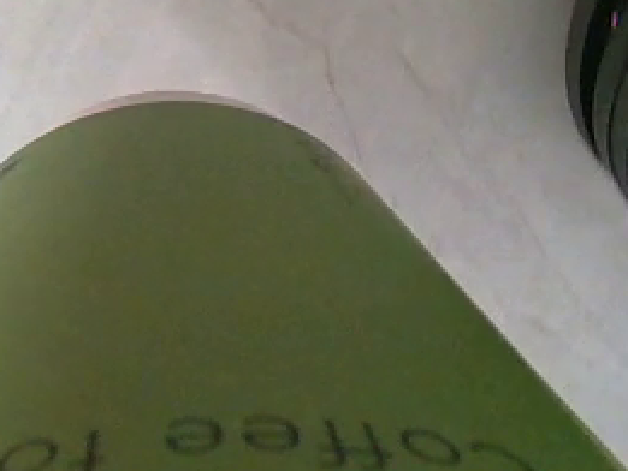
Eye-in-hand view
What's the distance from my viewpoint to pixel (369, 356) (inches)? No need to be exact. 3 in.
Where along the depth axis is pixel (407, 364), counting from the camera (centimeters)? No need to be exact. 7 cm.
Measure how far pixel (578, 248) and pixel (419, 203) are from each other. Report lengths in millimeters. 44 mm.
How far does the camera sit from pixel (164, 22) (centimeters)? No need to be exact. 20 cm.
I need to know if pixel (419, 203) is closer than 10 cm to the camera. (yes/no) No.
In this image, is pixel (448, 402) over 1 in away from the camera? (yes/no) Yes.
